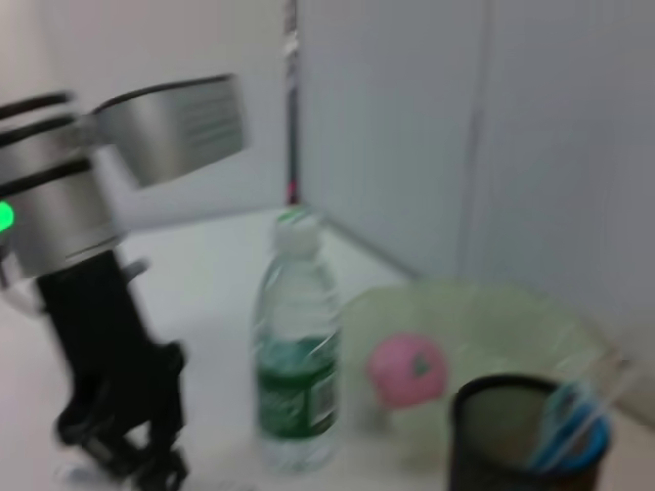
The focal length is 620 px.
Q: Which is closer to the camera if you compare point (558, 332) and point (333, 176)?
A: Point (558, 332).
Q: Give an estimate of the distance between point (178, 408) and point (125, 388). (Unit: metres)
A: 0.040m.
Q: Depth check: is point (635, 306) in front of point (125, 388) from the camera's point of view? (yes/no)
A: No.
